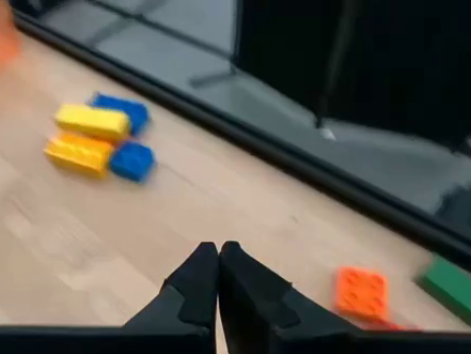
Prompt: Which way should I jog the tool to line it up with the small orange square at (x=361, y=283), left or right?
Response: Right.

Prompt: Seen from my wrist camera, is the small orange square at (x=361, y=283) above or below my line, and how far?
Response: 9 centimetres down.

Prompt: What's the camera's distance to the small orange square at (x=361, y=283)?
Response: ~25 centimetres.

